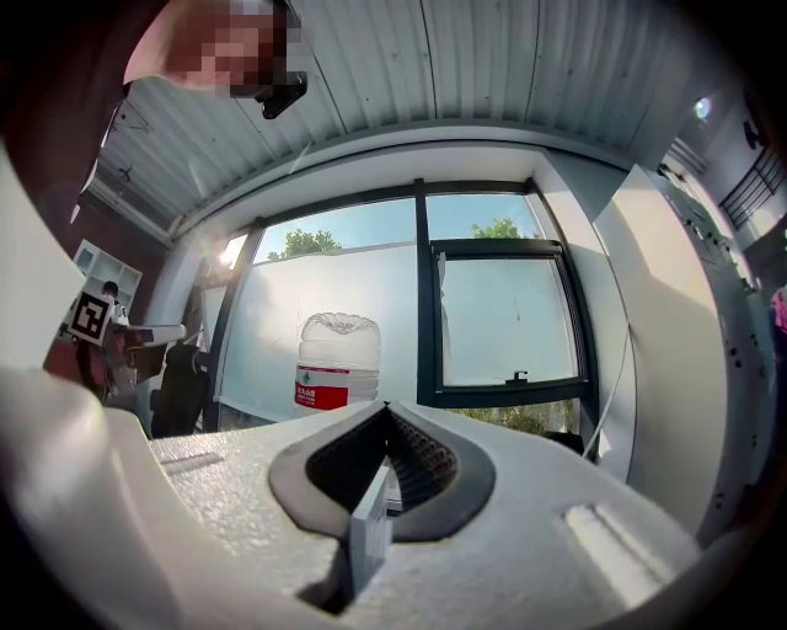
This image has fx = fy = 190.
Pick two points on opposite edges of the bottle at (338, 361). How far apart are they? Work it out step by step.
Real span ≈ 21.6 cm
Edges: (298, 358), (379, 365)
Apparent span = √((379 - 298)² + (365 - 358)²) = 81 px
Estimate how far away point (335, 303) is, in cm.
116.5
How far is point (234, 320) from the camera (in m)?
1.360
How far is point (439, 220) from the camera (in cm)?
121.4
